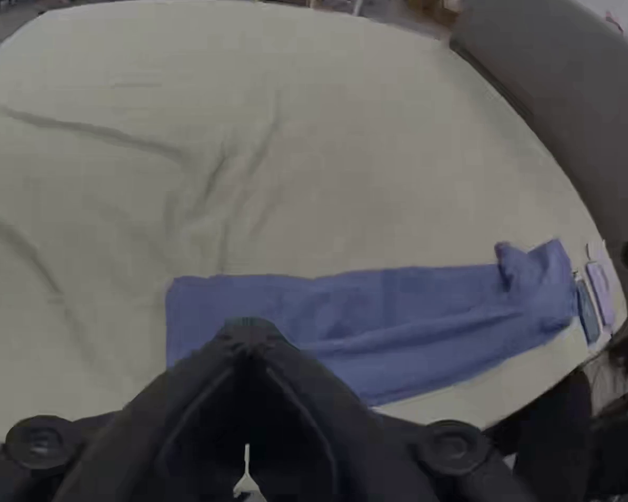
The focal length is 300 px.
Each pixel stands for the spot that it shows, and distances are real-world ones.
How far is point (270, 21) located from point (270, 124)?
682mm

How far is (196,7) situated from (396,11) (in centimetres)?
477.8

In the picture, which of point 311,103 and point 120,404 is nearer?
point 120,404

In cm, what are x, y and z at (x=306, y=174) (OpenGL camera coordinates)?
(-1.1, 12.2, -46.9)

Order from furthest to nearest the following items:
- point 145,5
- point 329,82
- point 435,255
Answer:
1. point 145,5
2. point 329,82
3. point 435,255

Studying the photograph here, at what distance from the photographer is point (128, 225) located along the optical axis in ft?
1.108

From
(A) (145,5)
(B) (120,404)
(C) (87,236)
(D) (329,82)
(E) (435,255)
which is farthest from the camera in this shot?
(A) (145,5)

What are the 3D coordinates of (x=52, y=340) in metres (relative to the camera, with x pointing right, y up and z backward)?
(-0.280, -0.119, -0.241)

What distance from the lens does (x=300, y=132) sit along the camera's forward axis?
1.706ft

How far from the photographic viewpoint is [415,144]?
0.599m

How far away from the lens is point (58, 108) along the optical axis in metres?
0.394

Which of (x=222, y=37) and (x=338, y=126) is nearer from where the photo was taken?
(x=338, y=126)

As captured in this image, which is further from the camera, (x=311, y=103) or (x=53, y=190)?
(x=311, y=103)

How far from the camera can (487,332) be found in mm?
395

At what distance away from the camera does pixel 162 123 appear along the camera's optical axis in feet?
1.458

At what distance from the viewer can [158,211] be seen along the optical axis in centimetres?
36.1

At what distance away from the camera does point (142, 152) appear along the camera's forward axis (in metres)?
0.400

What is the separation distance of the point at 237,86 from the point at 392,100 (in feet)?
1.291

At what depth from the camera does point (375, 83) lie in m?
0.719

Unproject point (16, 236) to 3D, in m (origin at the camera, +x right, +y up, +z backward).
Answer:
(-0.400, -0.002, -0.269)

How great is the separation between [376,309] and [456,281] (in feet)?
0.497

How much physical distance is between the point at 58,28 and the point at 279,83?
3.098 feet

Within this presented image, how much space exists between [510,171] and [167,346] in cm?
82.1
